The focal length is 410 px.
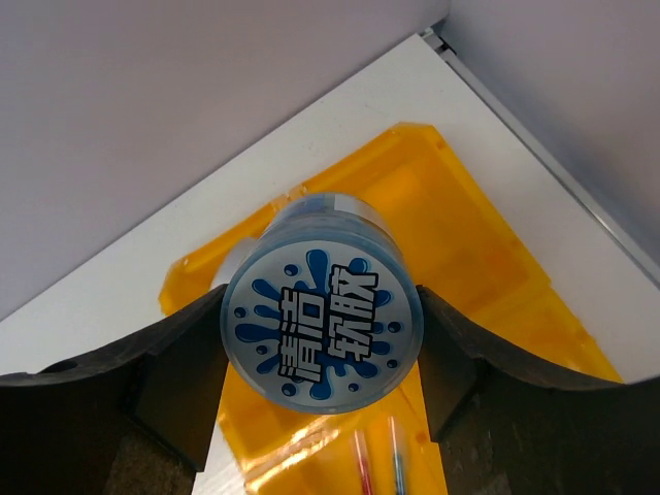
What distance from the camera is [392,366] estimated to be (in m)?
0.129

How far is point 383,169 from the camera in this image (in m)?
0.362

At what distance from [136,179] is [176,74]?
0.109m

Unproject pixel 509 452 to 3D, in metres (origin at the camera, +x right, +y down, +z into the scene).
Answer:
(0.027, 0.033, 0.064)

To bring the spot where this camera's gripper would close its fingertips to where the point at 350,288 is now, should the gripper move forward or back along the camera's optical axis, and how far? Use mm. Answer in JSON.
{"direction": "back", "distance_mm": 28}

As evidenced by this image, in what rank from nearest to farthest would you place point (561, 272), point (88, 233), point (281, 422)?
point (281, 422), point (561, 272), point (88, 233)

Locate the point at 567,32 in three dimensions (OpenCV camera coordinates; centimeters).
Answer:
(17.2, -16.0, 30.1)

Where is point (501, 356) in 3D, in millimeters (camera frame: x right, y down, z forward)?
(34, 23, 84)

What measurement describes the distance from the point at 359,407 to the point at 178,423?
5.9 centimetres

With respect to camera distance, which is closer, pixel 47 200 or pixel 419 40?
pixel 47 200

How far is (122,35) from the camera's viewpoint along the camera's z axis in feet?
0.789

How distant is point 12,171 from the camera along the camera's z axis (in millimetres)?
273

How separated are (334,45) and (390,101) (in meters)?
0.076

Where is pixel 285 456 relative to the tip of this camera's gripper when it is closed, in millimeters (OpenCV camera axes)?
(-29, 118, 110)

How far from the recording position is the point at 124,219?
1.258ft

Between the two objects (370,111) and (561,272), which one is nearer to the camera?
(561,272)

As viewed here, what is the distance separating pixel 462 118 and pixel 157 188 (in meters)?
0.294

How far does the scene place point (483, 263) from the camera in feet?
1.115

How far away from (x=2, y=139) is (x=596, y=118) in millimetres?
430

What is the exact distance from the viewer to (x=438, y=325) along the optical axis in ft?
0.354

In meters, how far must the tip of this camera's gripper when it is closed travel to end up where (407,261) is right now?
0.217

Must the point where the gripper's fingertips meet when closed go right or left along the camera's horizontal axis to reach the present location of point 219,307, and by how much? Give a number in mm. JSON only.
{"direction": "left", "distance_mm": 31}

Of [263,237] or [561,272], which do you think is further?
[561,272]

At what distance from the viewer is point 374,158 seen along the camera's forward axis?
1.122ft

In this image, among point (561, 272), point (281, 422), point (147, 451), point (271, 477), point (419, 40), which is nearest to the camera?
point (147, 451)

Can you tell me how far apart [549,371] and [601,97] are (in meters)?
0.319

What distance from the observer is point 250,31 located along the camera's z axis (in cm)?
29.2
